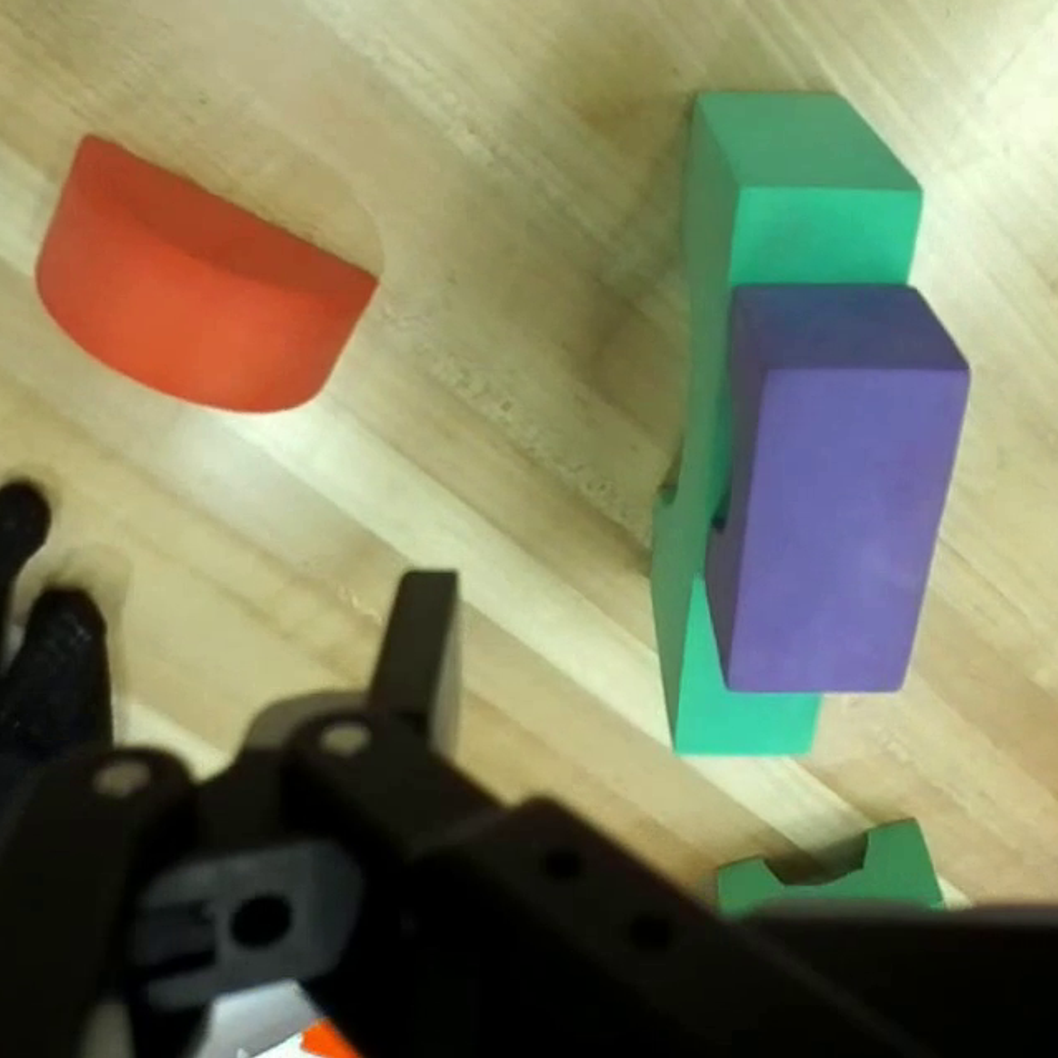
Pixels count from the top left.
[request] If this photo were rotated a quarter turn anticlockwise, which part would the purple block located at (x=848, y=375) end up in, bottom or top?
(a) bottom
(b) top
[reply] b
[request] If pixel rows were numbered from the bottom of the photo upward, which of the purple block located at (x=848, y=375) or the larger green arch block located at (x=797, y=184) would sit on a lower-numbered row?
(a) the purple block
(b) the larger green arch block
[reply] a
